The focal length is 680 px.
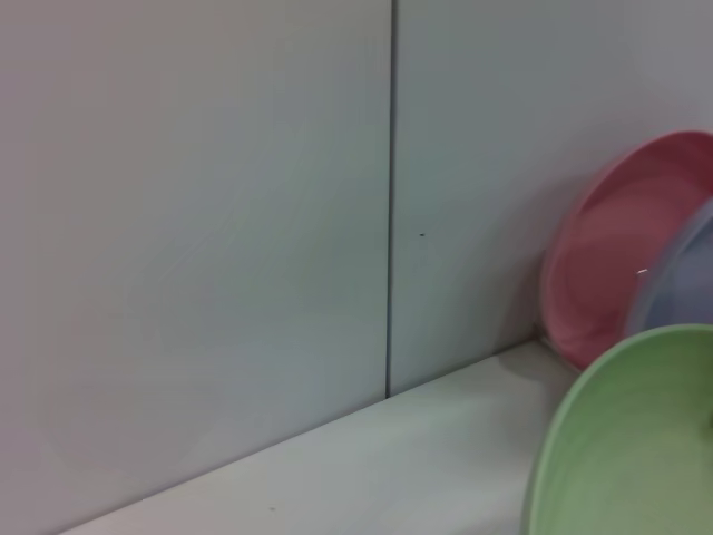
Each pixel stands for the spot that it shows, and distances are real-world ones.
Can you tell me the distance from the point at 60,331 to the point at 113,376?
0.04 metres

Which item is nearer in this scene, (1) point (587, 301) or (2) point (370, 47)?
(2) point (370, 47)

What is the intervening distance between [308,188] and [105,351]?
0.15 meters

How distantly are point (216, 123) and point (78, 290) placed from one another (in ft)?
0.38

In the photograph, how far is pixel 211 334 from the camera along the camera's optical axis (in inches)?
16.48

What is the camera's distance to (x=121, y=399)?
40.7 centimetres

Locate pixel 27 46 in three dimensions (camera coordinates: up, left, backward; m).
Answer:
(0.099, 0.141, -0.301)

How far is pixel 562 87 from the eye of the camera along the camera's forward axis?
0.48 metres

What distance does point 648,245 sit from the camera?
54.1 cm

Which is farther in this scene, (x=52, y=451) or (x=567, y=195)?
(x=567, y=195)

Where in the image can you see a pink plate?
(608, 239)

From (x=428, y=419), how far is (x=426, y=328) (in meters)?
0.07

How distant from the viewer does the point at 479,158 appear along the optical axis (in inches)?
18.42

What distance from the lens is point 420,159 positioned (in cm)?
44.1

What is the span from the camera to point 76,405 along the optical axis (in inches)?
15.44

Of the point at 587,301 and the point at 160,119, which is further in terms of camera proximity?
the point at 587,301

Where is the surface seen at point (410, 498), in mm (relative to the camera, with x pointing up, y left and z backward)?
(-150, -40, -448)

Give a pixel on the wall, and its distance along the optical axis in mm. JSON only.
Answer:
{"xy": [223, 168], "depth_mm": 375}

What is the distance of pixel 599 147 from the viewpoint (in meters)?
0.53
